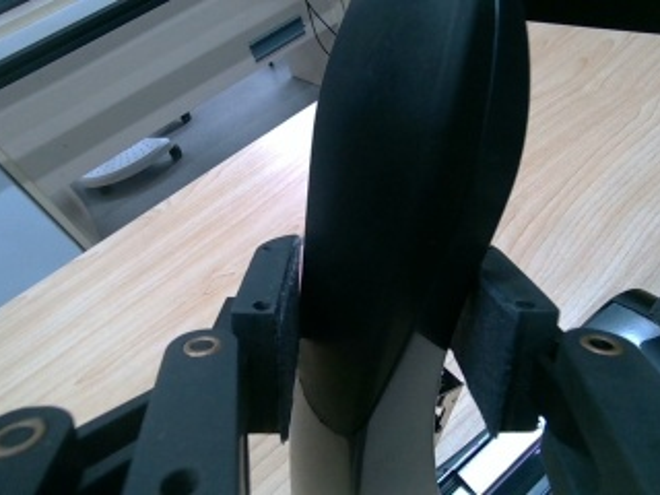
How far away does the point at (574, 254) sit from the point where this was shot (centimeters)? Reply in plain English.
About 30.8 cm from the camera.
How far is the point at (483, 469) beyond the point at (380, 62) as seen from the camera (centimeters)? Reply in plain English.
About 12.5 cm further away.
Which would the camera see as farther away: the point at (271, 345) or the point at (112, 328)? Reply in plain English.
The point at (112, 328) is farther.
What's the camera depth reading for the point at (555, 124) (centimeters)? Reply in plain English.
Close to 40.9 cm.
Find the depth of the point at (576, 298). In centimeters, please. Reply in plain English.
Close to 28.5 cm.
